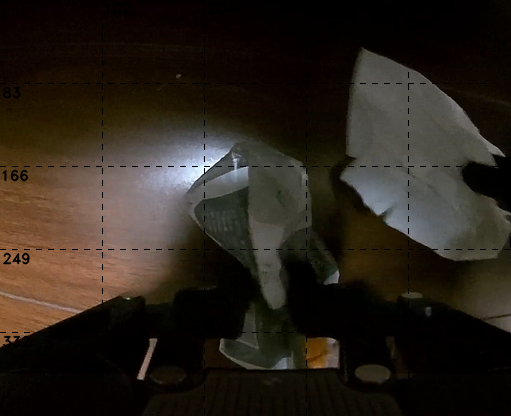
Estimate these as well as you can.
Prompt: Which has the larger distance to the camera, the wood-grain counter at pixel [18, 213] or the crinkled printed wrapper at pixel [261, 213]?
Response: wood-grain counter

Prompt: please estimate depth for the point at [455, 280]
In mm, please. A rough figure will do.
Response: 190

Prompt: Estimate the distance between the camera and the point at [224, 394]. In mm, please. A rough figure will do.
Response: 58

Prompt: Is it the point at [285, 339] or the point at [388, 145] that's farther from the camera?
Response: point at [388, 145]

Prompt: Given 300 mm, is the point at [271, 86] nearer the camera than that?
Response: yes

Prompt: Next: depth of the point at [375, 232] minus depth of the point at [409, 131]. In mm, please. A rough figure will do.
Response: 25

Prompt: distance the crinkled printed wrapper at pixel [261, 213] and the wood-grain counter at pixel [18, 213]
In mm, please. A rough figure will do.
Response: 150

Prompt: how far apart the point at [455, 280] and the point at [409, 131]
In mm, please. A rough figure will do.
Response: 103

